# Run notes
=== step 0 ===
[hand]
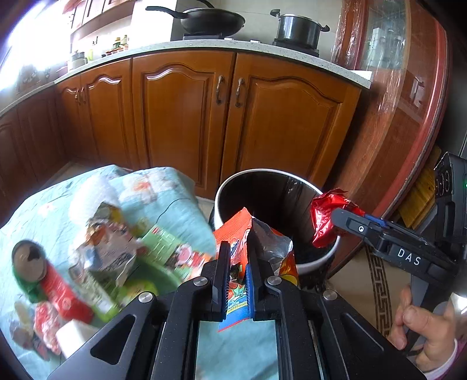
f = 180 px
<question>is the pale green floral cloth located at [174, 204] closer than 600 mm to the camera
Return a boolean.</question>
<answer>True</answer>
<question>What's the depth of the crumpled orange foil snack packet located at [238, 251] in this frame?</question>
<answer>About 113 mm.</answer>
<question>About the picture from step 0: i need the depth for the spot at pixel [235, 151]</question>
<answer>About 642 mm.</answer>
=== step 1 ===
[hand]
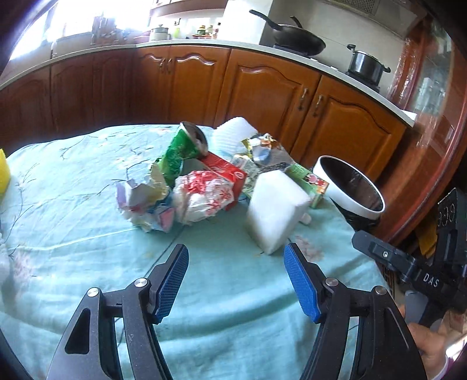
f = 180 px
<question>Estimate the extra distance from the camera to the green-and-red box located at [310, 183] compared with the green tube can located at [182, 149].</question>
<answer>About 64 mm.</answer>
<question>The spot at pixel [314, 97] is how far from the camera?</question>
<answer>About 620 mm.</answer>
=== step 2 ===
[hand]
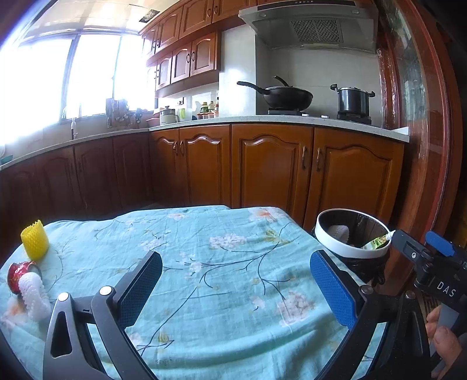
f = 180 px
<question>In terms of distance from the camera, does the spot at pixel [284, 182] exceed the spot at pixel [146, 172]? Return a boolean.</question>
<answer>False</answer>
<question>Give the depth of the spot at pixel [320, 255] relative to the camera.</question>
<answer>About 98 mm.</answer>
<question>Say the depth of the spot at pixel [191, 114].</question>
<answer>About 1861 mm.</answer>
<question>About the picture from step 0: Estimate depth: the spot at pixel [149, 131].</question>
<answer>About 679 mm.</answer>
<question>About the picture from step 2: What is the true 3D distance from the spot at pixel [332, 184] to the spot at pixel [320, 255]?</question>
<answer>About 717 mm.</answer>
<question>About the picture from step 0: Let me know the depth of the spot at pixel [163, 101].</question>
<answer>About 585 mm.</answer>
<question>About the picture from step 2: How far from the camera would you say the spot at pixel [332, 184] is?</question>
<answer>About 709 mm.</answer>
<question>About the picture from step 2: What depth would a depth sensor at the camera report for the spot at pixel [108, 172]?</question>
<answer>About 1117 mm.</answer>
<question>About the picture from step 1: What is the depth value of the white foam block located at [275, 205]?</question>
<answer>About 184 mm.</answer>
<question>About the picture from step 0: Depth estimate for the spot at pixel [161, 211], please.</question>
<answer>About 275 mm.</answer>
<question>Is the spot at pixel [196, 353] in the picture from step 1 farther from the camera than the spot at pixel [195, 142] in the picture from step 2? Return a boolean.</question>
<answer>False</answer>
